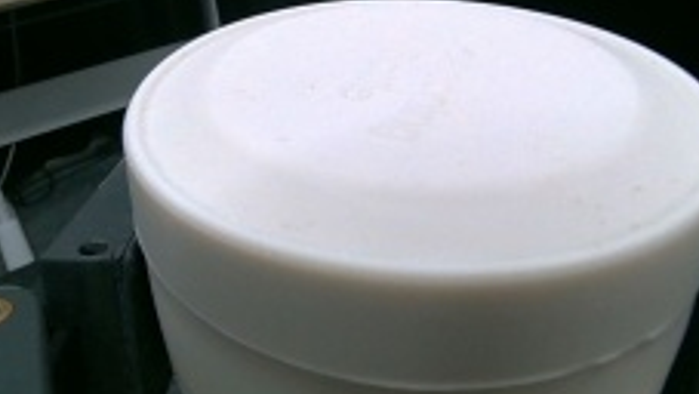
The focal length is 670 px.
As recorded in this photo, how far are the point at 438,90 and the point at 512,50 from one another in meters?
0.01

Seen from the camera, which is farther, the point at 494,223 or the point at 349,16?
the point at 349,16

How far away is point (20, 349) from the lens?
63mm

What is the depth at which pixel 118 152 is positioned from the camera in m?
2.16

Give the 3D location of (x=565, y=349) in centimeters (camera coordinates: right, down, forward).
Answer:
(1.8, 1.2, 5.6)

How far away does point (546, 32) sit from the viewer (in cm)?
8.3

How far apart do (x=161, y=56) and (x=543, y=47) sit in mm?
1915

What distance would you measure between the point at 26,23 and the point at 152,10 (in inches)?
12.99

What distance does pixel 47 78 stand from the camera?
5.658ft

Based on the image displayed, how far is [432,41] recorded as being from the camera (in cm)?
8.1

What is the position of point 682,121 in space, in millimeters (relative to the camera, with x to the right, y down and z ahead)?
(33, -8, 67)

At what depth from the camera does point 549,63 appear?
7.7cm

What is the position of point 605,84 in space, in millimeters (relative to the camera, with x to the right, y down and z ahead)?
(28, -12, 73)

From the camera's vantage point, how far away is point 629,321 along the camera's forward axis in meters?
0.06

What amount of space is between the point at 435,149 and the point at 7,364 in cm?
4.4

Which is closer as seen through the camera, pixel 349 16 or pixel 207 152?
pixel 207 152

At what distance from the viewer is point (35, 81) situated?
1708mm

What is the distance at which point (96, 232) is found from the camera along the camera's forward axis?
3.07 inches

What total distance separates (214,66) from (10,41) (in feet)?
5.85
